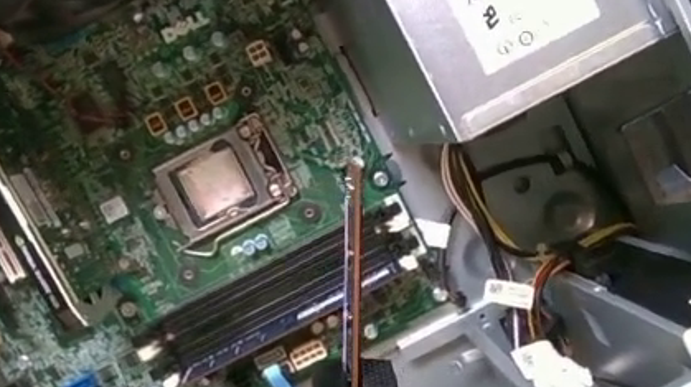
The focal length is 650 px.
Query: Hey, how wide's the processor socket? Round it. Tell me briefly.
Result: I'd say 7cm.
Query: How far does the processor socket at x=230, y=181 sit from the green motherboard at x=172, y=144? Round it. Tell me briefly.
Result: Around 4cm, point to point.
